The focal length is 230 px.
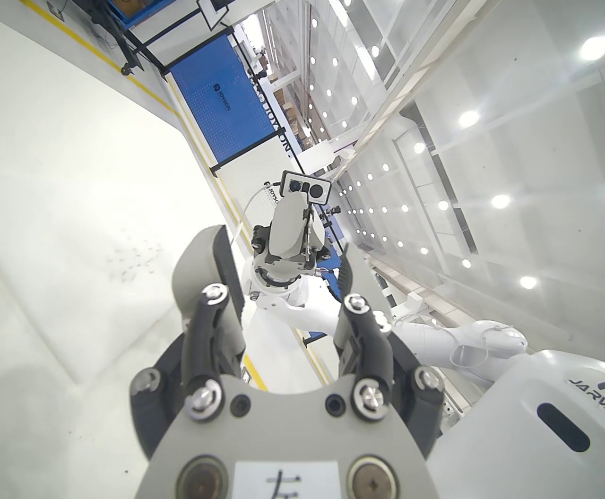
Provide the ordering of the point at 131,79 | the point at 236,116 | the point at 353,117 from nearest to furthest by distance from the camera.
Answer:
the point at 131,79
the point at 236,116
the point at 353,117

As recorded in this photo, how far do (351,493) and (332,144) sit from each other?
20.971 ft

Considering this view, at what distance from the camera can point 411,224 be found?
603.5 centimetres

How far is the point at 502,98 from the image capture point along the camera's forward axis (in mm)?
2820

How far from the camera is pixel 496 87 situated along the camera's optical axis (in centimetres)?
281.9

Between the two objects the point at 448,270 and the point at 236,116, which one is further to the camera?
the point at 448,270

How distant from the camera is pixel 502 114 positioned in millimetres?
2926

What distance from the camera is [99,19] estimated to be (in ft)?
4.966

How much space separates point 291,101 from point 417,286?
608.8 centimetres

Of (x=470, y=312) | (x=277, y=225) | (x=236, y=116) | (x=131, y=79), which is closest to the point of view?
(x=277, y=225)

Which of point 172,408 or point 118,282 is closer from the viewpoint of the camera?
point 172,408

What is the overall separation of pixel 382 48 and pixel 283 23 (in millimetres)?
2284

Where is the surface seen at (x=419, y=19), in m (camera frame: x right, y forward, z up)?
(1.879, 3.083, 3.455)

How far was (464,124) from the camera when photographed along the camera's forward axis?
351.8cm

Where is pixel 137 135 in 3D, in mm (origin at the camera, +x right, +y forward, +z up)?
(-314, 437, 229)

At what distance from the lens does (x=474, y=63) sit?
292.2 centimetres

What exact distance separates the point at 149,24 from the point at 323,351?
191.95 inches

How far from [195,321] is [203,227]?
0.519 meters

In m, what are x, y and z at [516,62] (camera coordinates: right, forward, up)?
(2.759, 2.441, 2.318)

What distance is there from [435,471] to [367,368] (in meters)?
0.400

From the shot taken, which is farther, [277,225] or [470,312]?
[470,312]

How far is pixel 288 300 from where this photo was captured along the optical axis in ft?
1.146

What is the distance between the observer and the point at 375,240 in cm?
709.8
